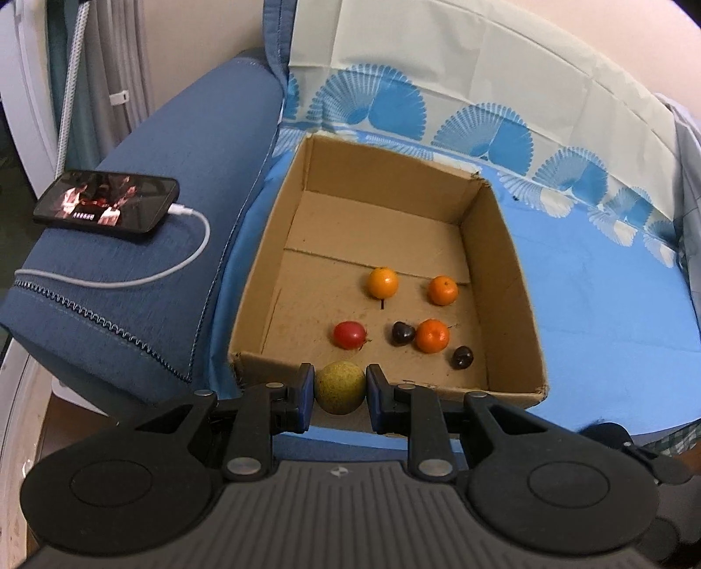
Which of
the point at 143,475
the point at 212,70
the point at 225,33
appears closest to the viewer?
the point at 143,475

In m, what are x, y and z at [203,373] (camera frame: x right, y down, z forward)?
(-0.142, 0.082, 0.305)

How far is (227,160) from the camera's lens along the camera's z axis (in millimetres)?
368

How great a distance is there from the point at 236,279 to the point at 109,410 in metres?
0.230

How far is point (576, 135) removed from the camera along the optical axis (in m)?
0.602

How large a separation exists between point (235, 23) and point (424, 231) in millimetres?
746

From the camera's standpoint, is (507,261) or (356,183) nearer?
(507,261)

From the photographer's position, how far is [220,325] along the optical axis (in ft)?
1.142

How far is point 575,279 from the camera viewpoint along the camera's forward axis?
1.728 ft

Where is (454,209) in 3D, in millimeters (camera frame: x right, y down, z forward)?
(178, -133, 485)

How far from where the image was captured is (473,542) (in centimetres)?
3.8

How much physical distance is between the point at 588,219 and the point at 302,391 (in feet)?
2.965

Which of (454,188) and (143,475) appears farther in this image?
(454,188)

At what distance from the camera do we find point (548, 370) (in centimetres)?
40.3

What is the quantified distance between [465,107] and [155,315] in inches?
27.98

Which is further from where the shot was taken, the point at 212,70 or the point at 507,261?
the point at 212,70

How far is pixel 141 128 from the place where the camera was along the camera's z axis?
13.15 inches

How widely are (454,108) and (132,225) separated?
2.194 ft

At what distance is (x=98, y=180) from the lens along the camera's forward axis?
9.60 inches

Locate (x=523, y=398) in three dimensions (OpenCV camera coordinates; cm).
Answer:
(15.7, 9.1, 23.9)

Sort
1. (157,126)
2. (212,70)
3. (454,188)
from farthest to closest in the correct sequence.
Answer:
(212,70)
(454,188)
(157,126)

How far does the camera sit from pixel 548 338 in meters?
0.436

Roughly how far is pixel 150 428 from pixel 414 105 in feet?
2.390
